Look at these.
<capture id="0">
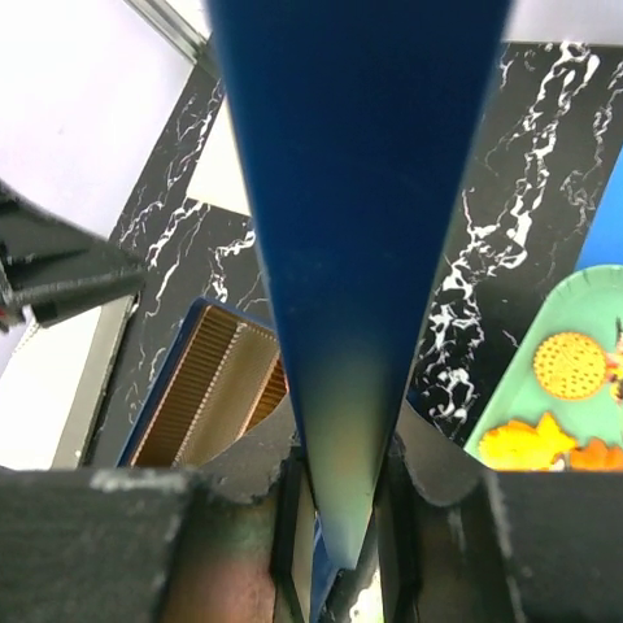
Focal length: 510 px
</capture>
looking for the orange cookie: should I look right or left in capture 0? Right.
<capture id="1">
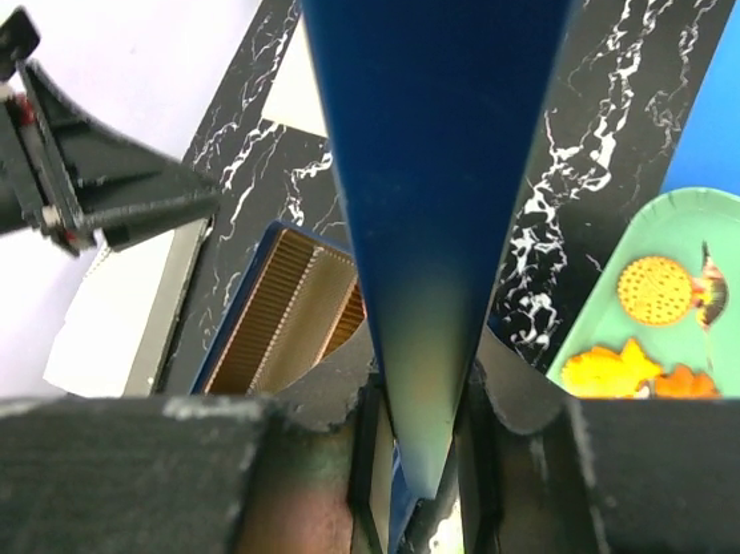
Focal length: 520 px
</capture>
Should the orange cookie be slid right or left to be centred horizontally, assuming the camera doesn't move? Left.
